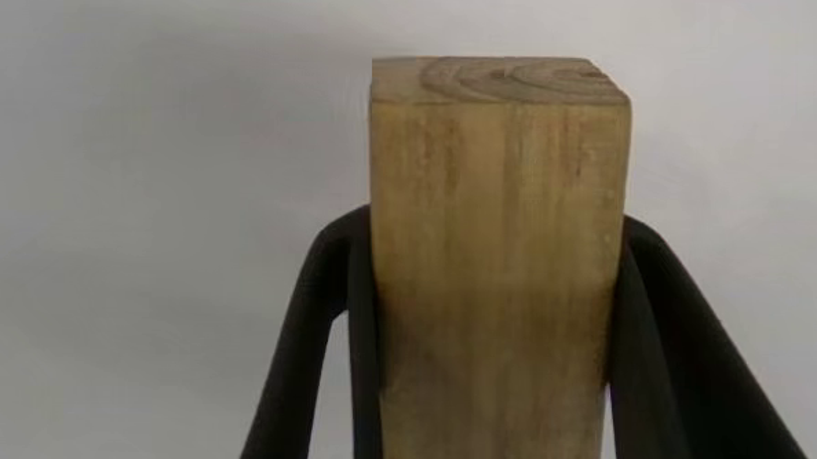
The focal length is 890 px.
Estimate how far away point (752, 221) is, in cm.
20.5
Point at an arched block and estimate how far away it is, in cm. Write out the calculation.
Location: (498, 292)
Opposite edges: (379, 297), (612, 297)
Size in pixels = 612 - 379 = 233 px
Physical size ~ 2.8 cm
Distance = focal length * physical size / size in pixels = 890 * 2.8 / 233 = 10.7 cm
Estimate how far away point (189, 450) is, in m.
0.202
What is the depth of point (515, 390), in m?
0.113
